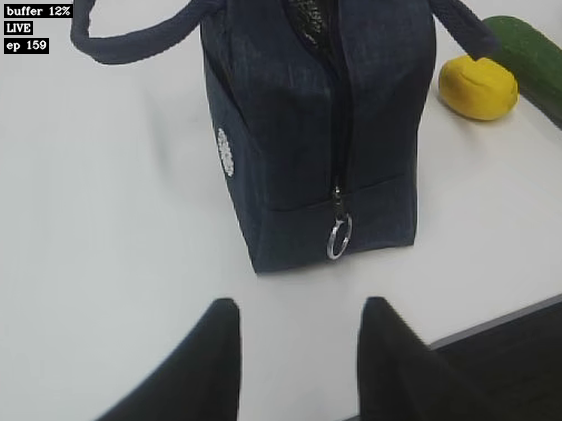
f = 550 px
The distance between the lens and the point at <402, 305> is 34.5 cm.
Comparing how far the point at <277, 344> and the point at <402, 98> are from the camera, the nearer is the point at <402, 98>.
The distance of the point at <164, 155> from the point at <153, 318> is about 13.3 cm.
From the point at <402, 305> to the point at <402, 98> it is 14.1 cm.
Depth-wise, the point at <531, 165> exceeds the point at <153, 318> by 5.5 cm.
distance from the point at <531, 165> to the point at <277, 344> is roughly 22.7 cm
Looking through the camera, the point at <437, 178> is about 40.0 cm away.
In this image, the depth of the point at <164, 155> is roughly 42.2 cm.
